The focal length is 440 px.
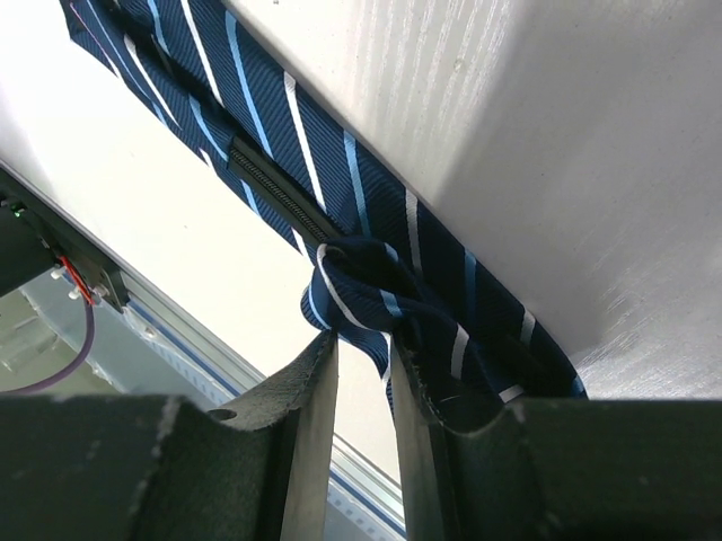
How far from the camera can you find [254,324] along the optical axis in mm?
262

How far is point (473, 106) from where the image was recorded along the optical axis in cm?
11.1

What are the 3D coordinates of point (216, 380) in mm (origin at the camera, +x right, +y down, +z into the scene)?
(-132, 82, 368)

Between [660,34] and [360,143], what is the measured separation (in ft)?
0.253

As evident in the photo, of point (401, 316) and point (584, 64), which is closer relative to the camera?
point (584, 64)

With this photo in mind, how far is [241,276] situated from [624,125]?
0.191 meters

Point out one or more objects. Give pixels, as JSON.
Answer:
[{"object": "navy tie", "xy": [378, 287]}]

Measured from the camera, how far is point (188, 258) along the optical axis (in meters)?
0.259

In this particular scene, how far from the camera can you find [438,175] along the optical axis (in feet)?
0.421

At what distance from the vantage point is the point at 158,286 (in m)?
0.322

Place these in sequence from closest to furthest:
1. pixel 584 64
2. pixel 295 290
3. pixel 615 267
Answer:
pixel 584 64, pixel 615 267, pixel 295 290

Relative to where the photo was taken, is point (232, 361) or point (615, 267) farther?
point (232, 361)

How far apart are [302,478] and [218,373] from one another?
319mm

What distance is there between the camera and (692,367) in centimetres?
12.4

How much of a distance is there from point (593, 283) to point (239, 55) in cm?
12.6

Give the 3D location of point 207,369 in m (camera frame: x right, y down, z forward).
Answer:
(-0.140, 0.073, 0.368)

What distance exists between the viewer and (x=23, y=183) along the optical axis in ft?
1.183

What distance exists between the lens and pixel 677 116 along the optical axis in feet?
0.290
